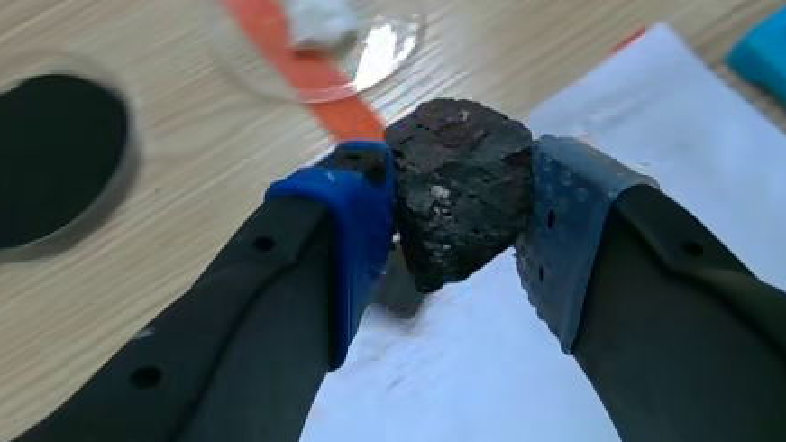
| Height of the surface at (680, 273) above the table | 0.145 m |
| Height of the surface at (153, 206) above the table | 0.000 m |
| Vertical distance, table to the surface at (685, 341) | 0.140 m |
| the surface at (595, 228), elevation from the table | 0.132 m |
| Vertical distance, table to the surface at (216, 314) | 0.151 m |
